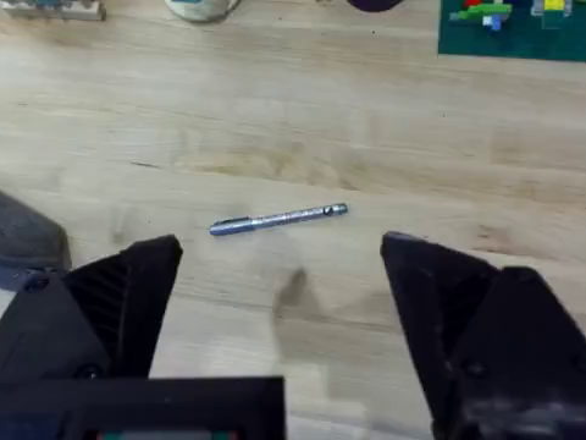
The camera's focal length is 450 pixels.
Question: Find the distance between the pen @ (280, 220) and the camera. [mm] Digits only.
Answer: 457

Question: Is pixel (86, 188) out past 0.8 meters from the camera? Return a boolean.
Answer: false

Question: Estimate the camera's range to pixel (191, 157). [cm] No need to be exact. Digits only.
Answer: 48

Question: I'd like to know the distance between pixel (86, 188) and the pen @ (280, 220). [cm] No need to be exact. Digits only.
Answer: 22

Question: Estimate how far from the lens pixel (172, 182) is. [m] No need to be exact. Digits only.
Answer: 0.48

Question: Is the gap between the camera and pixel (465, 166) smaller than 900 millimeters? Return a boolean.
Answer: true

